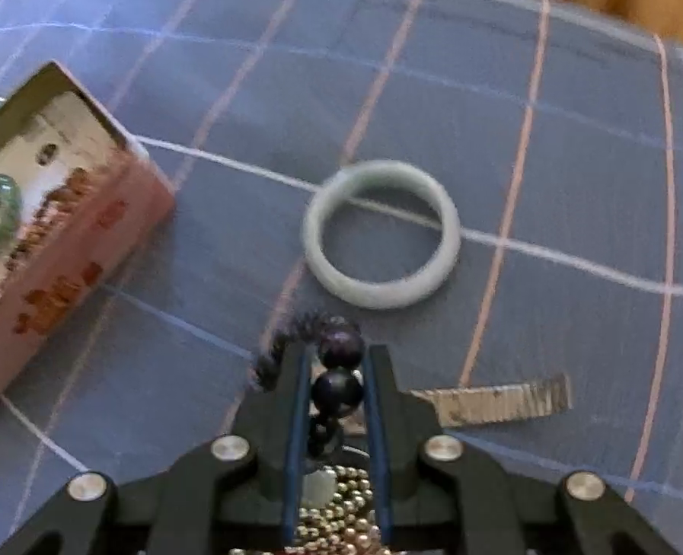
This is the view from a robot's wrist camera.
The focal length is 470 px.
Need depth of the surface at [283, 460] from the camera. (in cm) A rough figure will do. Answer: 8 cm
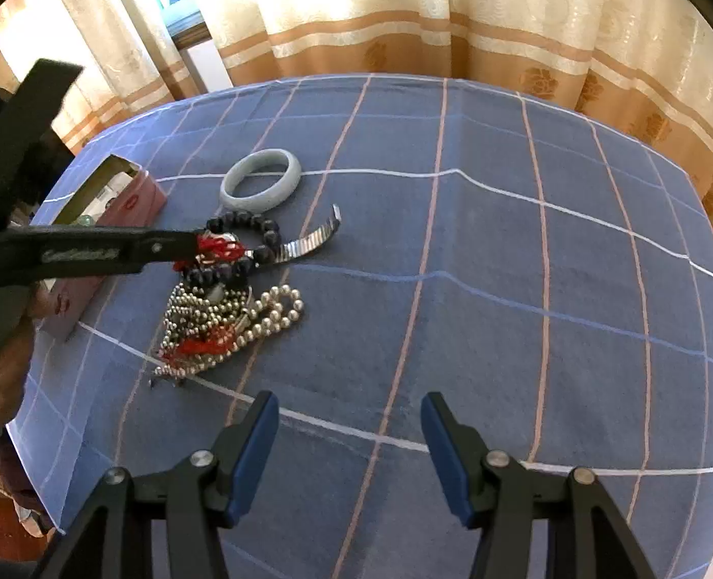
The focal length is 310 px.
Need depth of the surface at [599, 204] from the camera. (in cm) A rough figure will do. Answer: 20 cm
